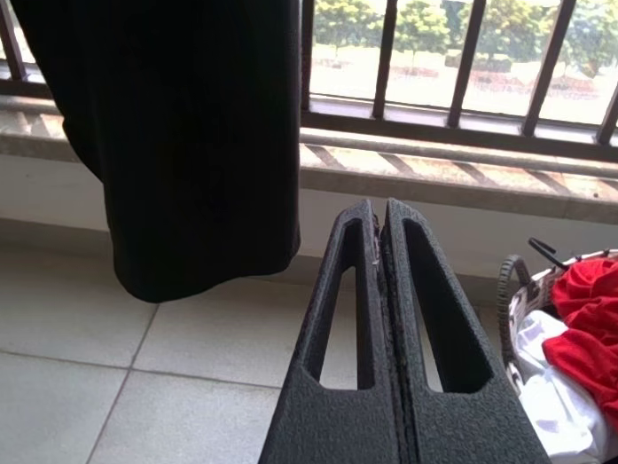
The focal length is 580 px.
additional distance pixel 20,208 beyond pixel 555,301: 43.6 cm
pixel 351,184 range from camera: 95.7 cm
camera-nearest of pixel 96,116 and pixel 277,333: pixel 96,116
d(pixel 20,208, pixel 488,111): 87.9 cm
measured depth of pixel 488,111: 98.9 cm
